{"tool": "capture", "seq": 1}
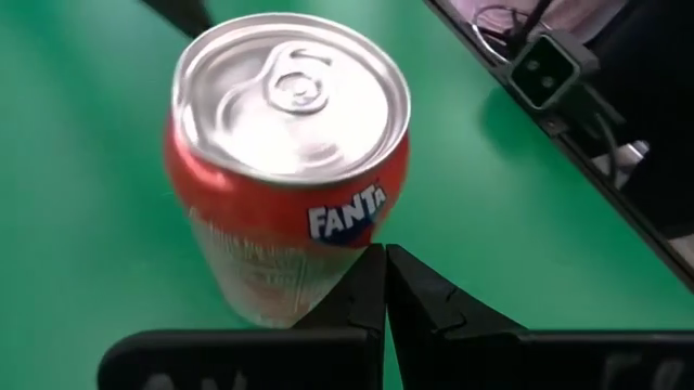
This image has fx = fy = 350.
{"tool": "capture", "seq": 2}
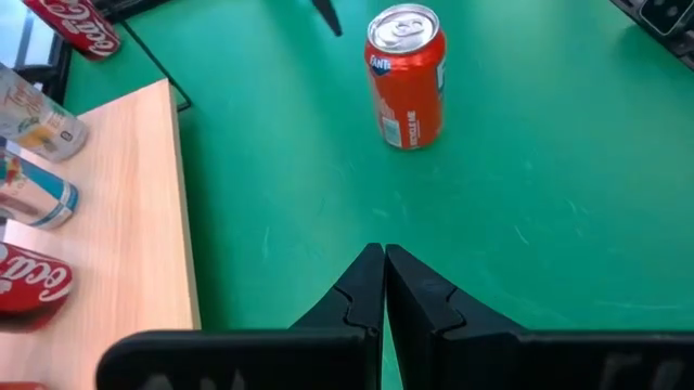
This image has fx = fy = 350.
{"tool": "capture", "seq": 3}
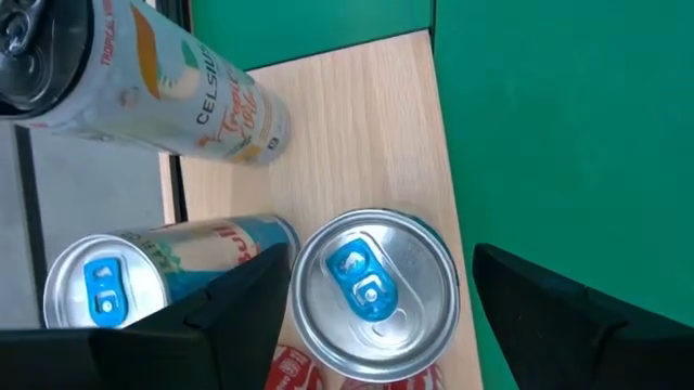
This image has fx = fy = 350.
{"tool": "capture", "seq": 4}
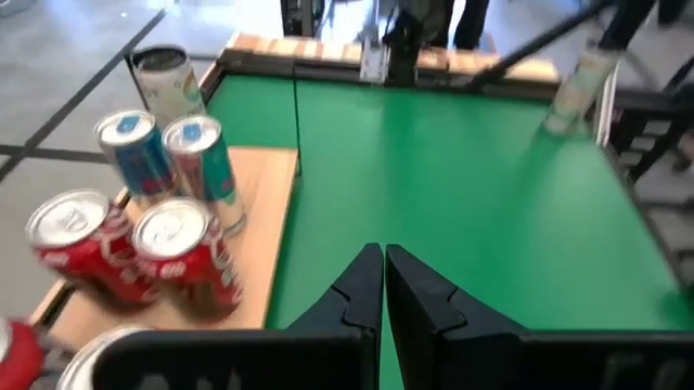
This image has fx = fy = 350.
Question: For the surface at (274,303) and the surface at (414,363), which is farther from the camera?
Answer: When the surface at (274,303) and the surface at (414,363) are compared by camera distance, the farther is the surface at (274,303).

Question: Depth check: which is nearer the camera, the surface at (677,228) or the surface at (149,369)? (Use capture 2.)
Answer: Of the surface at (149,369) and the surface at (677,228), the one nearer the lens is the surface at (149,369).

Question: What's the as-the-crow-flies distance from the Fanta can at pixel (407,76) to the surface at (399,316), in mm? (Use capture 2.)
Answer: A straight line from the Fanta can at pixel (407,76) to the surface at (399,316) would be 224 mm long.

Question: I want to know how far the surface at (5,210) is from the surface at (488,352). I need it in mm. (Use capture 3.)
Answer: The estimated distance from the surface at (488,352) to the surface at (5,210) is 1938 mm.

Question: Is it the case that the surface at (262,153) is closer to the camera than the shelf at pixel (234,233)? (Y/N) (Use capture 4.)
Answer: N

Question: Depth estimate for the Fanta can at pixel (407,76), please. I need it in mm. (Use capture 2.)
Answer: The depth at the Fanta can at pixel (407,76) is 268 mm.

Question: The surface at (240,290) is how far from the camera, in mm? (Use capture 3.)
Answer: The surface at (240,290) sits 72 mm from the camera.

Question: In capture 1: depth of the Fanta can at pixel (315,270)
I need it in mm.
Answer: The range from the camera to the Fanta can at pixel (315,270) is 99 mm.

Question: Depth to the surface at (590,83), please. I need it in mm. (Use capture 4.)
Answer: The surface at (590,83) lies at roughly 559 mm from the camera.

